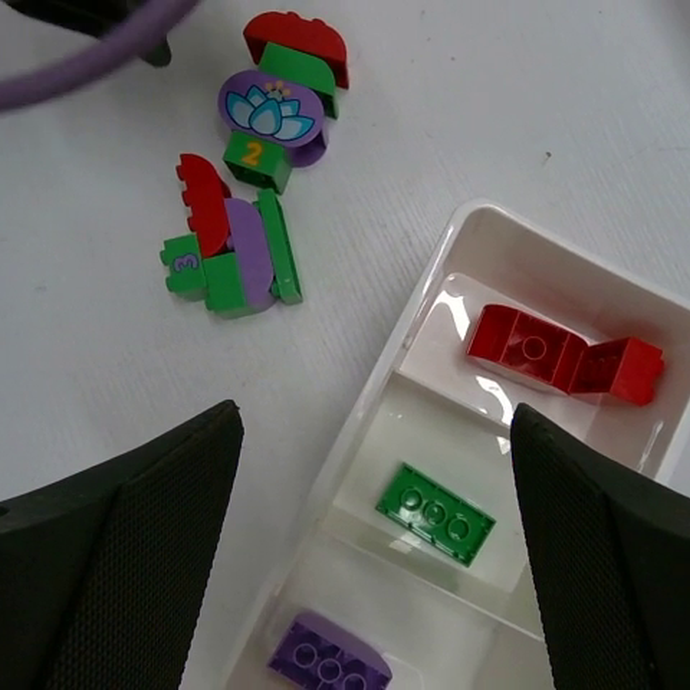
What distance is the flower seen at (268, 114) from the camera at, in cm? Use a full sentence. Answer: Looking through the camera, the flower seen at (268, 114) is about 32.6 cm away.
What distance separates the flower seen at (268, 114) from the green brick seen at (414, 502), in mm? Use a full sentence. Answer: distance from the flower seen at (268, 114) to the green brick seen at (414, 502) is roughly 242 mm
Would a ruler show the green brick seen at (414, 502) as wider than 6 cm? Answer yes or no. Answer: no
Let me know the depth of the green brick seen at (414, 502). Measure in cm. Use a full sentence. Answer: Seen from the camera, the green brick seen at (414, 502) lies at a depth of 33.1 cm.
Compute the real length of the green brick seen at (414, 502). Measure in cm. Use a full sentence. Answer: The length of the green brick seen at (414, 502) is about 6.4 cm.
